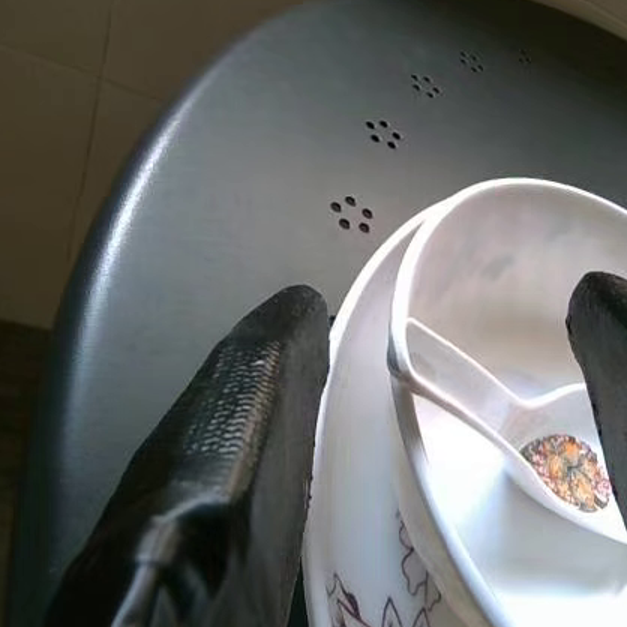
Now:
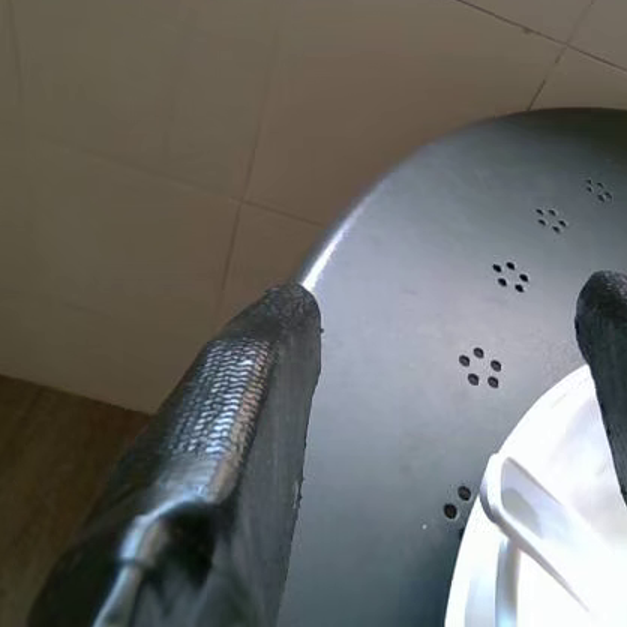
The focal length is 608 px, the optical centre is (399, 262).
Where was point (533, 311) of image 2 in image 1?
[405, 165]
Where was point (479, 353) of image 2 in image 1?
[350, 201]
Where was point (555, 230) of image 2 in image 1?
[429, 95]
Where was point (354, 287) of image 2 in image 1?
[225, 133]
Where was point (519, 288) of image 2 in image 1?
[392, 145]
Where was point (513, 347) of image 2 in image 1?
[386, 198]
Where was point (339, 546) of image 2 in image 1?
hidden
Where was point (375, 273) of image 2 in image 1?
[247, 122]
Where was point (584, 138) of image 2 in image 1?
[459, 14]
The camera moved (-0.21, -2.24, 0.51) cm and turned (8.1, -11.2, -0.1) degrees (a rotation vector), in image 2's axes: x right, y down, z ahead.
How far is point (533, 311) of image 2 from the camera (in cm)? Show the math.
Match in image 1: (405, 165)
Lens distortion: small
Without the rotation = (405, 165) rotated by (-8.1, 11.2, 0.1) degrees = (525, 251)
Parallax in y = 251 - 311 = -60 px
Pixels from centre = 251 - 262 = -11 px
Depth = (focal length * move down - pixels from centre * move ahead) / parallax = (608 * (-2.24) - (-11) * 0.51) / (-60) = (-1361.92 - (-5.61)) / (-60) = -1356.31 / (-60) = 22.6 cm
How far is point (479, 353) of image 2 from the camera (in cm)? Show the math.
Match in image 1: (350, 201)
Lens distortion: small
Without the rotation = (350, 201) rotated by (-8.1, 11.2, 0.1) degrees = (469, 287)
Parallax in y = 287 - 353 = -66 px
Pixels from centre = 287 - 262 = 25 px
Depth = (focal length * move down - pixels from centre * move ahead) / parallax = (608 * (-2.24) - 25 * 0.51) / (-66) = (-1361.92 - 12.75) / (-66) = -1374.67 / (-66) = 20.8 cm
